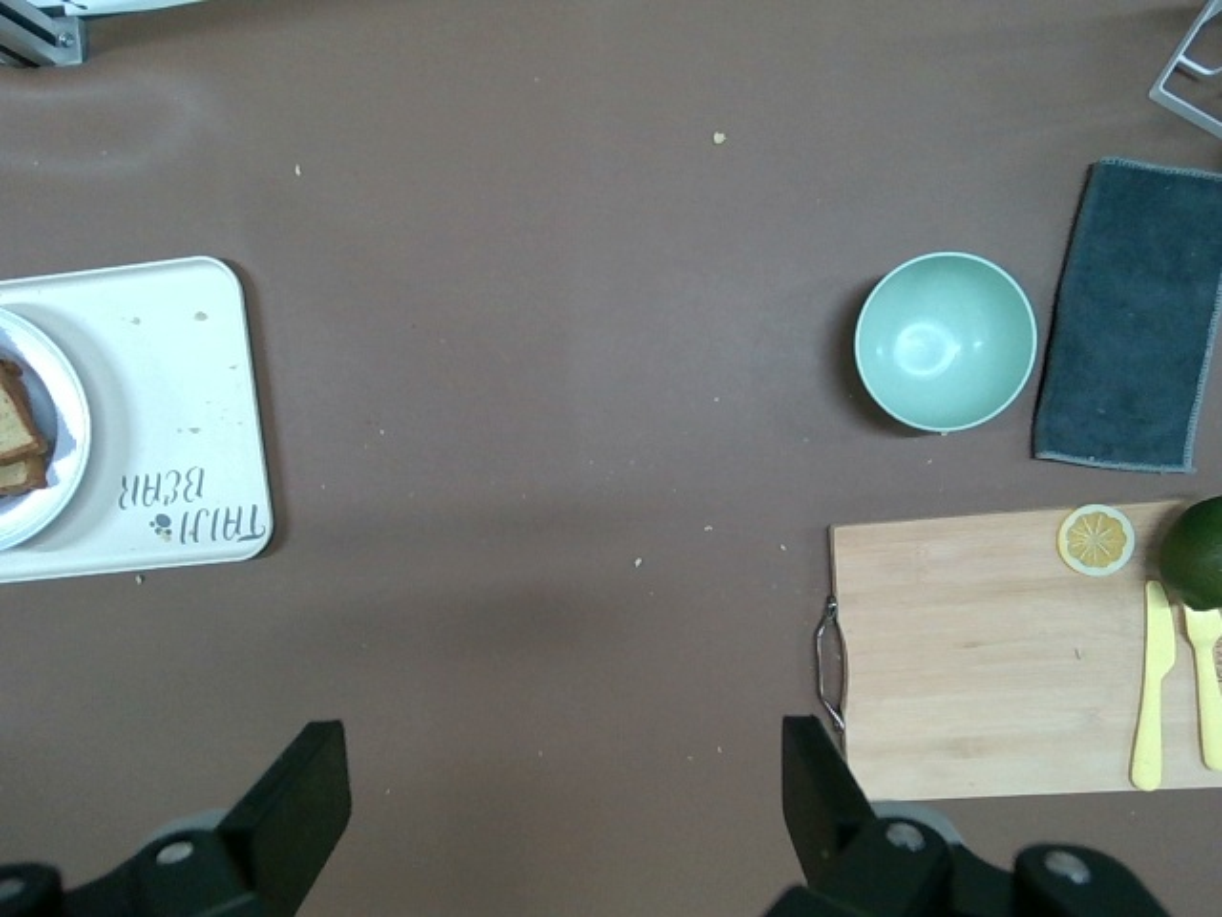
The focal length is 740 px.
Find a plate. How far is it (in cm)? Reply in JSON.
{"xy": [52, 383], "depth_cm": 64.7}
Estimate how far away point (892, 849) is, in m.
0.101
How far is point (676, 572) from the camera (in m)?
0.631
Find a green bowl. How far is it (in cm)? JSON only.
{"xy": [944, 344], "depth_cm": 59.1}
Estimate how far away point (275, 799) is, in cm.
11.9
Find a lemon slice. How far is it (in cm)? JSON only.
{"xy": [1096, 539], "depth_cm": 59.0}
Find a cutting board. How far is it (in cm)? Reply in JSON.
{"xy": [995, 660], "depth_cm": 60.4}
